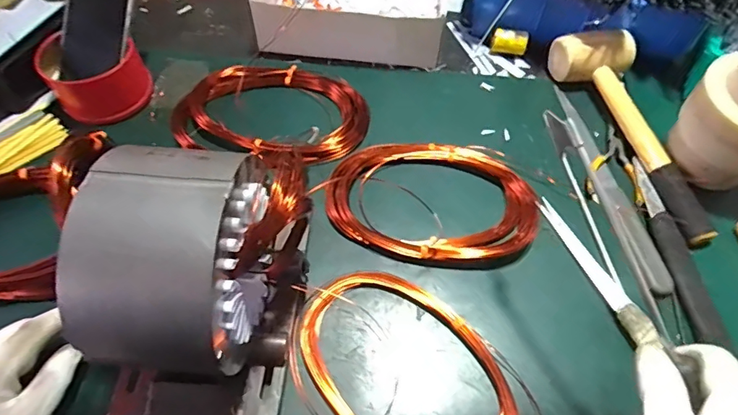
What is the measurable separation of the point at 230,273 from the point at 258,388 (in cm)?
14.7

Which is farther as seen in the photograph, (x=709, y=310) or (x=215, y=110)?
(x=215, y=110)

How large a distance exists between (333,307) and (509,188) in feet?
0.696

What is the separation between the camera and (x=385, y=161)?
539mm

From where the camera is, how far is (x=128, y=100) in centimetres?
58.0

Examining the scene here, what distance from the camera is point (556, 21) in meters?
0.634

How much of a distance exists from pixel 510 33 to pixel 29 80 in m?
0.601

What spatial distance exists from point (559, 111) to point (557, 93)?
0.108 ft

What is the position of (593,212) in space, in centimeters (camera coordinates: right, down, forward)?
(24.1, 0.6, 52.3)

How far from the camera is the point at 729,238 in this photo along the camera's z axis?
19.81 inches

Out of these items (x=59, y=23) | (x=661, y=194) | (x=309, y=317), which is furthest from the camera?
(x=59, y=23)

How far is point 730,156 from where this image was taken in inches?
18.93

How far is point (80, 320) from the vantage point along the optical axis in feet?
1.000

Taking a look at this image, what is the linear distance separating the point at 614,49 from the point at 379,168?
329 millimetres

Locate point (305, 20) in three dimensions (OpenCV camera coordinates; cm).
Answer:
(-7.9, -23.3, 60.7)

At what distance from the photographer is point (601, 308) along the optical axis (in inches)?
18.18

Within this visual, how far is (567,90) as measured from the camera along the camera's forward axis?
0.634 m

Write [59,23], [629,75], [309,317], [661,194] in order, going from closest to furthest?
[309,317] < [661,194] < [59,23] < [629,75]

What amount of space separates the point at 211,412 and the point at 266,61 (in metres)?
0.448

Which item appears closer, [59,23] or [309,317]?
[309,317]

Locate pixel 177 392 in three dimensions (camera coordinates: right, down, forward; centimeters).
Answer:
(-15.6, 15.1, 39.9)

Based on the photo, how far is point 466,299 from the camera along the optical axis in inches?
18.70

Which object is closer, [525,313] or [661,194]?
[525,313]
